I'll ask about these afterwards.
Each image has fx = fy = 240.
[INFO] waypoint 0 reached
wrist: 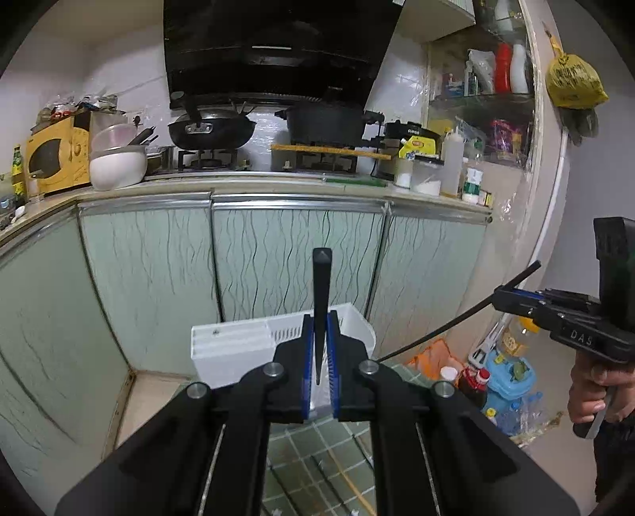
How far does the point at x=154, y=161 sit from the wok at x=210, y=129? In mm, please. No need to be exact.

Around 244 millimetres.

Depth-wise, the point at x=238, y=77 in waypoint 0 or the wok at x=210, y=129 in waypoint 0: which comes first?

Closer: the wok at x=210, y=129 in waypoint 0

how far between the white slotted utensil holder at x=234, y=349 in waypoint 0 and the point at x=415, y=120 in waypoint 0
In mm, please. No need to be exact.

approx 1299 millimetres

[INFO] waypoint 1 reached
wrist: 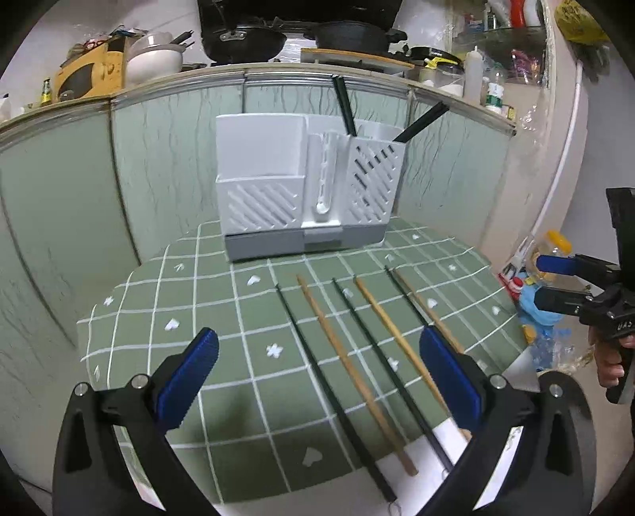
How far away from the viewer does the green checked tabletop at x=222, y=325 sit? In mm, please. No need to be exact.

Its depth is about 224 millimetres.

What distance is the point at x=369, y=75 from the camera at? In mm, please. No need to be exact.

It's about 489 millimetres away.

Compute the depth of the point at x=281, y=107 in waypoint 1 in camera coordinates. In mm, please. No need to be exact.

532 millimetres from the camera.

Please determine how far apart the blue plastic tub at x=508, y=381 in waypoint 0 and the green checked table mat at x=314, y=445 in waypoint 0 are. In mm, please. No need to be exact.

Approximately 792 millimetres.

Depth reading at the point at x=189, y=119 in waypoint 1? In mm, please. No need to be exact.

Estimated at 510 millimetres.

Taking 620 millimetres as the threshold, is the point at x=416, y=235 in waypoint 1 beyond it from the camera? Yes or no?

no

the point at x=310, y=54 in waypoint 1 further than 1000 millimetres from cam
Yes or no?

no

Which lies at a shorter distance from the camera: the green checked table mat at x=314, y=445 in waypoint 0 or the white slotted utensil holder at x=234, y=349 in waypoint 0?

It looks like the white slotted utensil holder is nearer.

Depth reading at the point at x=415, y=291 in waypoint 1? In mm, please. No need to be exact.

Maybe 290 millimetres.

